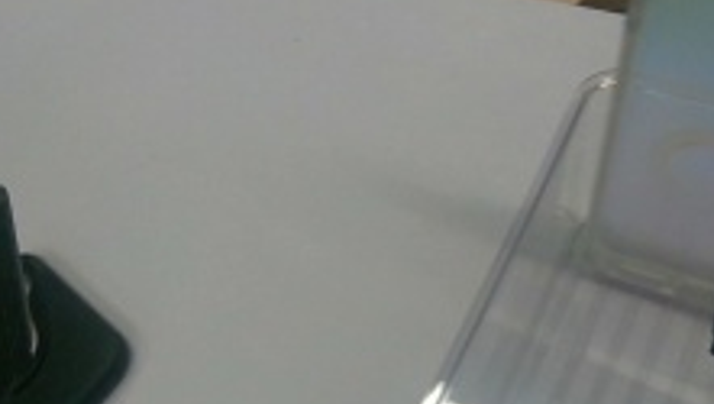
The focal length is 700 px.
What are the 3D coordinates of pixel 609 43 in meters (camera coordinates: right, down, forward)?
(0.099, -0.062, 0.284)

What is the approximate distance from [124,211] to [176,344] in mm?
69

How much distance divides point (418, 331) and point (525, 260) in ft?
0.14

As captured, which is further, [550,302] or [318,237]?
[318,237]

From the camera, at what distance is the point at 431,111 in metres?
0.28

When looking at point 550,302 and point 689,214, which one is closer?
point 689,214

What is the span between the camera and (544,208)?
252 mm

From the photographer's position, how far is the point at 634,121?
194 mm

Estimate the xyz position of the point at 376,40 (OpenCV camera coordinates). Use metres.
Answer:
(0.008, -0.071, 0.311)

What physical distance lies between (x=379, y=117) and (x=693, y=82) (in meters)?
0.13

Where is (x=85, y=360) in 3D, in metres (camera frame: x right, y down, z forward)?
(-0.098, 0.057, 0.246)

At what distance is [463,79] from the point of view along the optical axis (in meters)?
0.29

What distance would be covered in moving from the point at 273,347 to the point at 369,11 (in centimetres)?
16.1

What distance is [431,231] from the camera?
10.11 inches

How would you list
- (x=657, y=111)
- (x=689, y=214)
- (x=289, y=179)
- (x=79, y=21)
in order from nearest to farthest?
(x=657, y=111) → (x=689, y=214) → (x=289, y=179) → (x=79, y=21)

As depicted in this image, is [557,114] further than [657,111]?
Yes

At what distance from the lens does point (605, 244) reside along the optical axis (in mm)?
238

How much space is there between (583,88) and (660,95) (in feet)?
0.30

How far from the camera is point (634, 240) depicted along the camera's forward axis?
0.23 meters

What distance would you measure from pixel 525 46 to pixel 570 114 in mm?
39

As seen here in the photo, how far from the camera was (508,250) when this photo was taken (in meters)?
0.25

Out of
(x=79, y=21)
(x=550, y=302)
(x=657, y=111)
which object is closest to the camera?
(x=657, y=111)

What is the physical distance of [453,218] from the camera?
258mm
